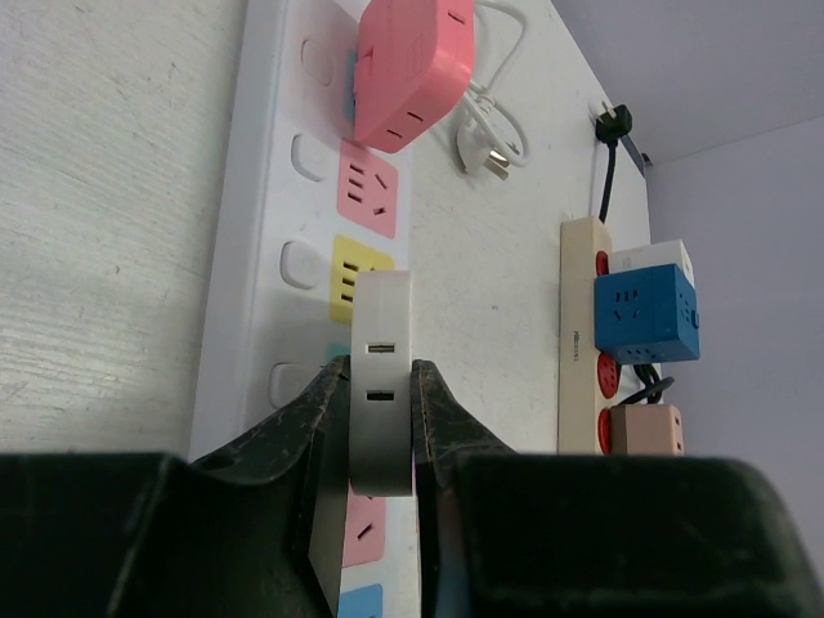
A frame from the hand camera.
Input: If the gripper were directly over the white power strip located at (281, 228) but should be over the pink adapter, which way should it shift to correct the error, right or left?
Output: Right
Input: To pass between the pink adapter and the beige power strip located at (585, 237) without going around either, which side of the pink adapter should the fingers skim past, right or left?
Output: Right
Input: If a wiper moved rightward across the whole photo, which would it pass later, the beige power strip located at (585, 237) or the white power strip located at (281, 228)?
Output: The beige power strip
Input: Does the beige power strip located at (585, 237) fail to be farther from the lens than the pink adapter?
Output: No
Input: Which of the beige power strip located at (585, 237) or the pink adapter would a wiper moving upward from the image's bottom border reach sooner?
Output: The beige power strip
Input: If you swept your eyes down from the top edge of the picture, which of the pink adapter or the white power strip located at (281, 228) would you come to first?
Output: The pink adapter
